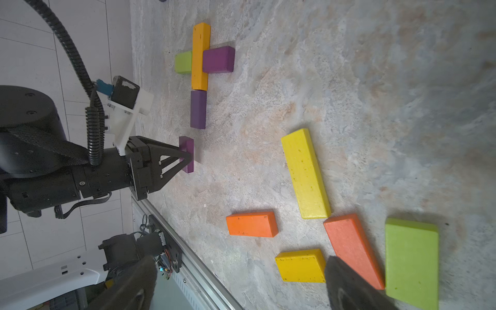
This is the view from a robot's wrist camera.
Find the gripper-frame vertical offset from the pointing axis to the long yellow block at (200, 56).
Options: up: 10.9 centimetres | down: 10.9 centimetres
up: 10.9 centimetres

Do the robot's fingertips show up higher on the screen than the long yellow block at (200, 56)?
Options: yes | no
no

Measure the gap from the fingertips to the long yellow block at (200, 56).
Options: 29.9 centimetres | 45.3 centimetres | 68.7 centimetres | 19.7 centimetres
29.9 centimetres

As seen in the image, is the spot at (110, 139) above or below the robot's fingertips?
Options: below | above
above

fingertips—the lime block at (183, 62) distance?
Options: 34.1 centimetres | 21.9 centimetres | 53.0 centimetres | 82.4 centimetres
34.1 centimetres

